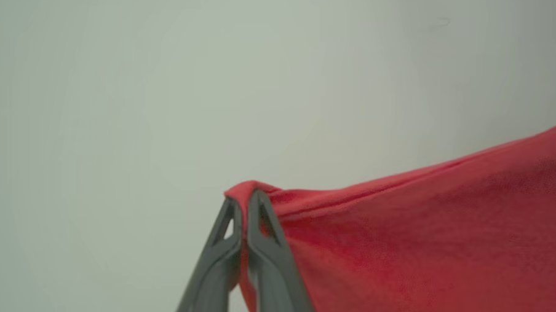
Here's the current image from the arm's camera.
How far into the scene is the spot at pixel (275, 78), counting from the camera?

0.499m

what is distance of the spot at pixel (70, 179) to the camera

0.390m

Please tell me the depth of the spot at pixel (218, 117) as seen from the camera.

0.465m

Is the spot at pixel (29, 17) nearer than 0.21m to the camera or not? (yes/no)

No

